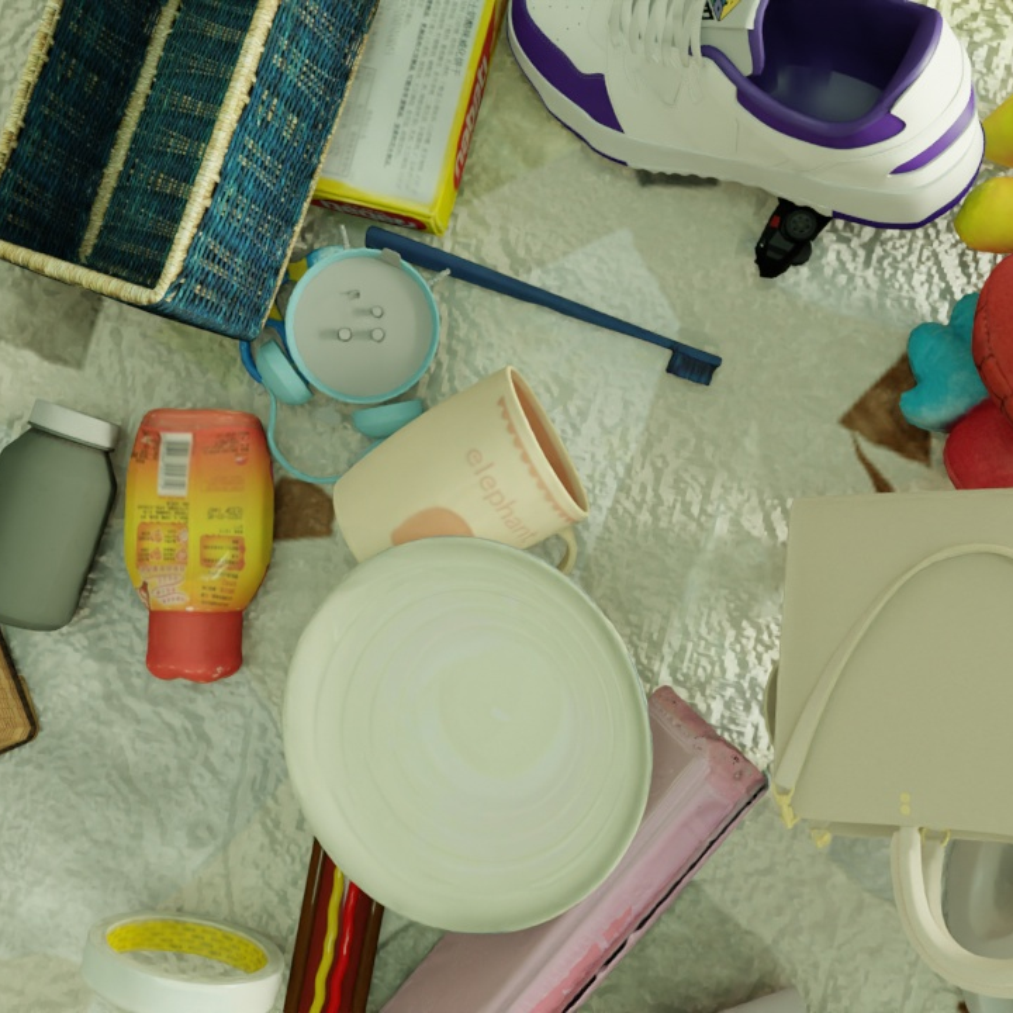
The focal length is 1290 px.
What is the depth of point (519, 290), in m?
0.640
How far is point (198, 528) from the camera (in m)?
0.619
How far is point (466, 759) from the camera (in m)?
0.567
